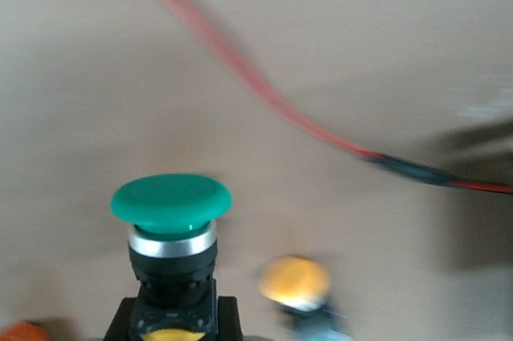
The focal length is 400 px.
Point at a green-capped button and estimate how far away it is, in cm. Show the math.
Location: (163, 204)
Edge pixels: (111, 204), (230, 204)
Size in the image = 230 - 111 = 119 px
True size ≈ 3.7 cm
Distance from the camera = focal length * true size / size in the image = 400 * 3.7 / 119 = 12.4 cm
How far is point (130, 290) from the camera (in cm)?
31.5
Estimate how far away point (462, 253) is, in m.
0.289
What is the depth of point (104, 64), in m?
0.242
